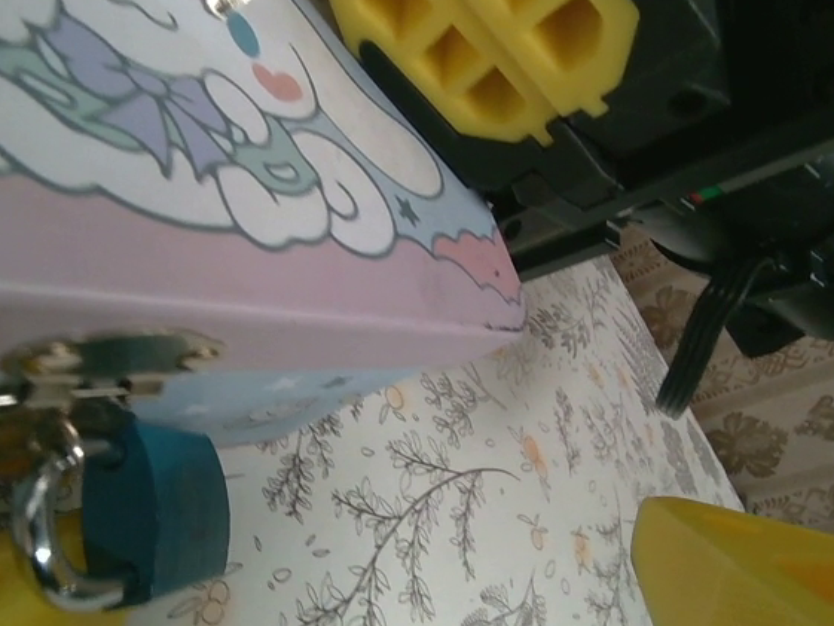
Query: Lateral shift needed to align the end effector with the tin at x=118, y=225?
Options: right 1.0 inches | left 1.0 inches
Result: left 1.0 inches
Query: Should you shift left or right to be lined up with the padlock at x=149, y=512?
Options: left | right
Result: left
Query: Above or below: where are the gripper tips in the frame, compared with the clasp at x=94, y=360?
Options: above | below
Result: below
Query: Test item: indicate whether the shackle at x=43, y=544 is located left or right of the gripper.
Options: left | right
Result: left
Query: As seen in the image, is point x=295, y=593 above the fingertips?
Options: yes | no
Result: no
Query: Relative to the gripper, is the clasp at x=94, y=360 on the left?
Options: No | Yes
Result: Yes
